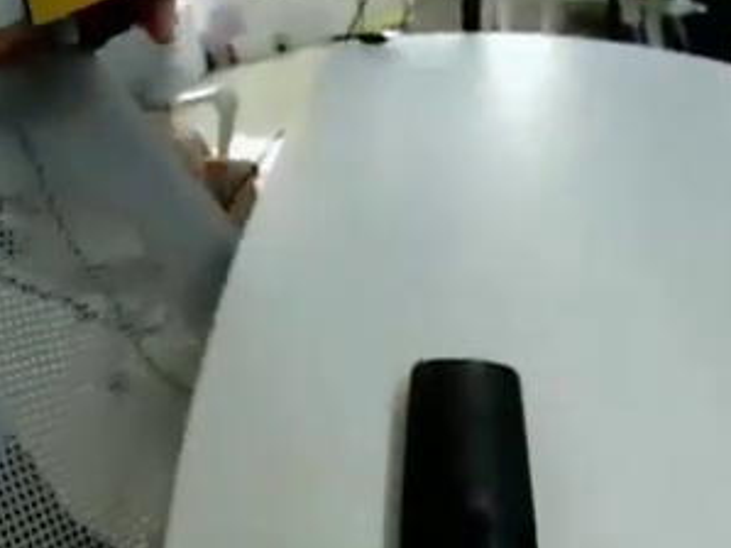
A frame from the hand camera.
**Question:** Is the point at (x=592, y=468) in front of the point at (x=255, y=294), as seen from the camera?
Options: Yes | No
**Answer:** Yes

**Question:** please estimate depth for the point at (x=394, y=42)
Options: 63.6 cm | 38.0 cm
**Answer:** 63.6 cm

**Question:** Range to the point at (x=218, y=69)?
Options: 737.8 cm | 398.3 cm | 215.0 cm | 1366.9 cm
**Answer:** 398.3 cm

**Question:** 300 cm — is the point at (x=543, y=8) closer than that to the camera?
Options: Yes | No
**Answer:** Yes

